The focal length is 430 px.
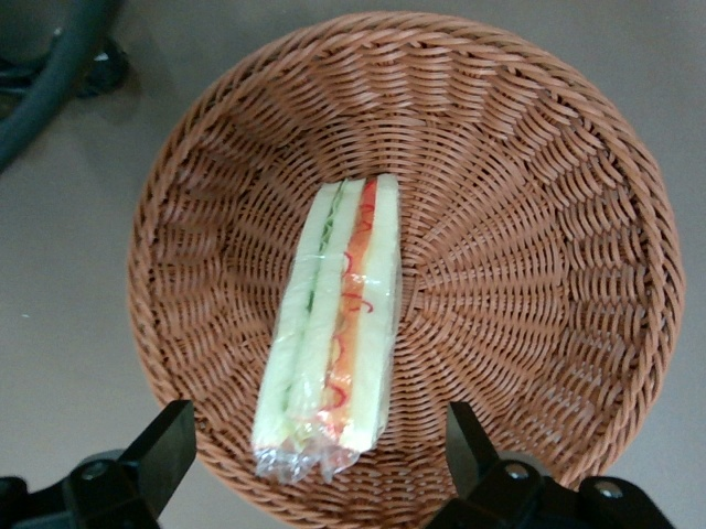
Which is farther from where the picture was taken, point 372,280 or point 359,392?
point 372,280

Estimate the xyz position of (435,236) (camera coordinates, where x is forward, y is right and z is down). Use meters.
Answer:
(0.255, 0.047, -0.020)

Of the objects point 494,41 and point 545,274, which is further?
point 545,274

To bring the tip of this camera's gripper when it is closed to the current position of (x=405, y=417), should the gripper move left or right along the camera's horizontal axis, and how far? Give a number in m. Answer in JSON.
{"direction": "right", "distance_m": 0.044}

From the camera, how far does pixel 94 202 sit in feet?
0.95

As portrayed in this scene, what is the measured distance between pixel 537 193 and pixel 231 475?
0.25 m

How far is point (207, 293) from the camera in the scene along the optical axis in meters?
0.27

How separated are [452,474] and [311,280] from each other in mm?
104

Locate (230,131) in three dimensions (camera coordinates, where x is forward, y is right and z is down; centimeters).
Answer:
(23.4, -6.9, -7.6)

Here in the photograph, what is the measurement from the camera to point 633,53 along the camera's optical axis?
24.5 centimetres

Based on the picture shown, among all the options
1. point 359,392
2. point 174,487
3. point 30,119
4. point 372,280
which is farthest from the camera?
point 30,119

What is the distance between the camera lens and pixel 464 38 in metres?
0.20

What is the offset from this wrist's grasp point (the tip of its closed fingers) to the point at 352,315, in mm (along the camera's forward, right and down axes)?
(24, 11, -32)

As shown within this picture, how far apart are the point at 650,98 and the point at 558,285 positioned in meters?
0.12

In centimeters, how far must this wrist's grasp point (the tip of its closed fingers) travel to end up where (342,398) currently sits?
0.8

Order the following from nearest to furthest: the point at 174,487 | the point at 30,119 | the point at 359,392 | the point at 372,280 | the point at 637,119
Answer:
the point at 174,487
the point at 359,392
the point at 372,280
the point at 637,119
the point at 30,119

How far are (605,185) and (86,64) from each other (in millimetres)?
300

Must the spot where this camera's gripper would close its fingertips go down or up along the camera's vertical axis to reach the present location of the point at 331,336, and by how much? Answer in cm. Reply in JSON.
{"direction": "up", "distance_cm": 2.4}

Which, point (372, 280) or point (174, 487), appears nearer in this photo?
point (174, 487)

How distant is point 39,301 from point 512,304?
0.33 metres

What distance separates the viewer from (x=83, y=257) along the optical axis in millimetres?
298

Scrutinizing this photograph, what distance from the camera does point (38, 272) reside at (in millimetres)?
303

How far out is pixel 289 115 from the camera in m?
0.24

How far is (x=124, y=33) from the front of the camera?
269 millimetres

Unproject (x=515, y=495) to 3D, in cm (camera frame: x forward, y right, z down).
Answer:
(9.5, 3.6, 5.1)

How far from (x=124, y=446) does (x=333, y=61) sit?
0.31 m

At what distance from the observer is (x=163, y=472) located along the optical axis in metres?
0.12
